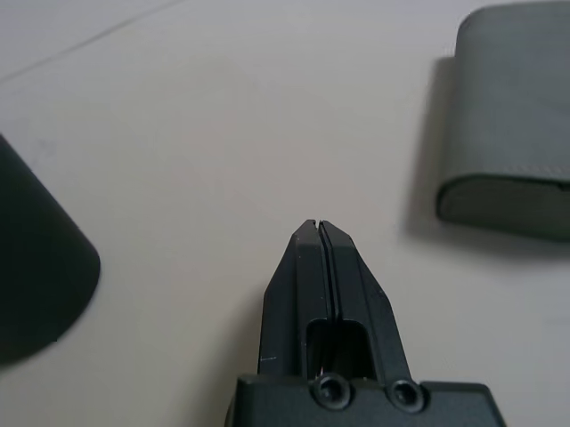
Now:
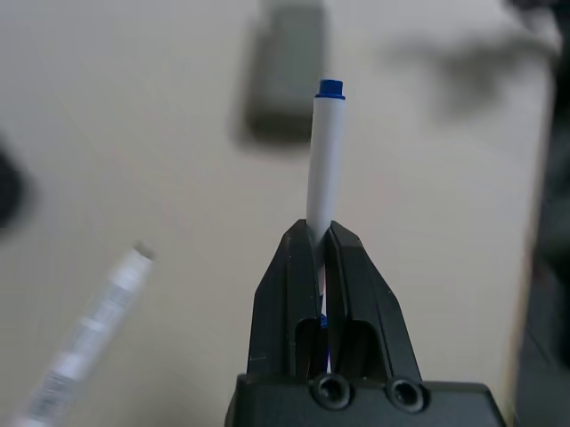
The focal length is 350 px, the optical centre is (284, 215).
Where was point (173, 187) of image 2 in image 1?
hidden
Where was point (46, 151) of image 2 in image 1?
[110, 221]
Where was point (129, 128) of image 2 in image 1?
[220, 189]
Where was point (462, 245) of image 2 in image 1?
out of view
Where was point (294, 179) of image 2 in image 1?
[507, 301]
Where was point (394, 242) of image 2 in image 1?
out of view
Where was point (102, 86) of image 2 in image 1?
[199, 131]
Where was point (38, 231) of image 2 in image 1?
[60, 354]
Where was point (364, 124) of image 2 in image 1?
out of view
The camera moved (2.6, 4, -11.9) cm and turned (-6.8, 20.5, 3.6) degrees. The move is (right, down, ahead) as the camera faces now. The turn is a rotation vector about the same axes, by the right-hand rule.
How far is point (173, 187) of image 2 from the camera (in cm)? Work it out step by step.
In image 1: hidden, so can't triangulate
Depth by eye ≈ 25.6 cm
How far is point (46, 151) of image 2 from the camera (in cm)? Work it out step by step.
In image 1: (110, 221)
Lens distortion: small
With the camera's turn undone = (110, 221) rotated by (6.8, -20.5, -3.6) degrees = (-92, 193)
Shift in x = -92 - 46 = -138 px
Pixels from centre = -92 - 284 = -376 px
Depth = (focal length * move right - pixels from centre * move ahead) / shift = (350 * 2.6 - (-376) * (-11.9)) / (-138) = (910 - 4474.4) / (-138) = -3564.4 / (-138) = 25.8 cm
